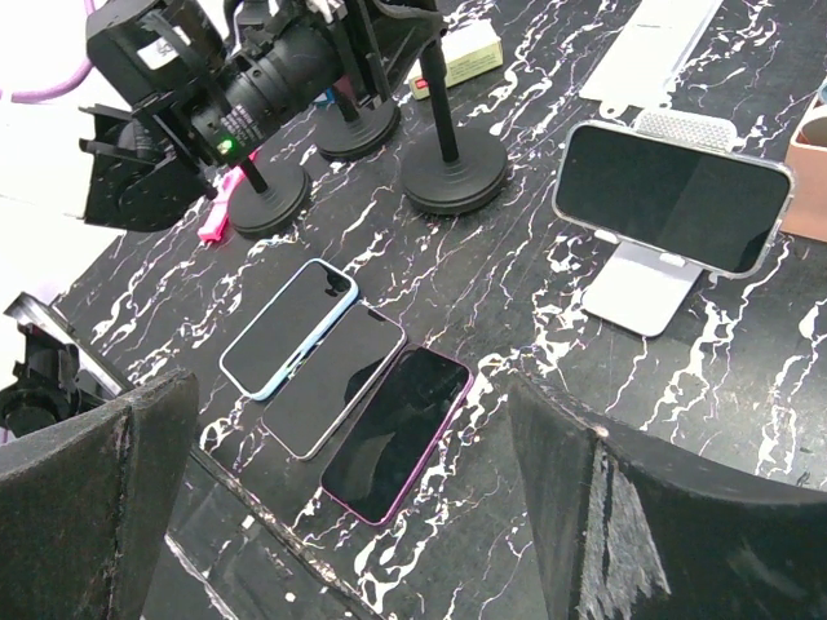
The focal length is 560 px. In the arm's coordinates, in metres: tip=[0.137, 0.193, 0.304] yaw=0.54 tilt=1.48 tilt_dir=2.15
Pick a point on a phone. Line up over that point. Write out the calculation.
Phone: at (372, 470)
Where the gripper would land: (532, 568)
Gap right in the picture ≈ -0.112 m
Gap up in the picture ≈ 0.081 m
Picture right, in the arm's axes = (cos(yaw), sin(yaw)) = (cos(0.54), sin(0.54)) = (0.858, 0.514)
Picture up, in the arm's axes = (-sin(yaw), cos(yaw)) = (-0.514, 0.858)
Move = gap right × picture right + gap up × picture up = -0.112 × (0.858, 0.514) + 0.081 × (-0.514, 0.858) = (-0.138, 0.012) m
Goal = tip + move = (0.137, 0.193) + (-0.138, 0.012) = (-0.001, 0.205) m
Length of the move = √((-0.138)² + 0.012²) = 0.139 m
Lined up to begin with (within 0.02 m)? 0.139 ≥ 0.02, so no
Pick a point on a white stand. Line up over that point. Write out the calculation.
White stand: at (635, 293)
Where the gripper would land: (532, 568)
Gap right in the picture ≈ 0.114 m
Gap up in the picture ≈ 0.192 m
Picture right, in the arm's axes = (cos(yaw), sin(yaw)) = (cos(0.54), sin(0.54)) = (0.858, 0.514)
Picture up, in the arm's axes = (-sin(yaw), cos(yaw)) = (-0.514, 0.858)
Move = gap right × picture right + gap up × picture up = 0.114 × (0.858, 0.514) + 0.192 × (-0.514, 0.858) = (-0.001, 0.223) m
Goal = tip + move = (0.137, 0.193) + (-0.001, 0.223) = (0.136, 0.416) m
Length of the move = √((-0.001)² + 0.223²) = 0.223 m
Lined up to begin with (within 0.02 m)? 0.223 ≥ 0.02, so no
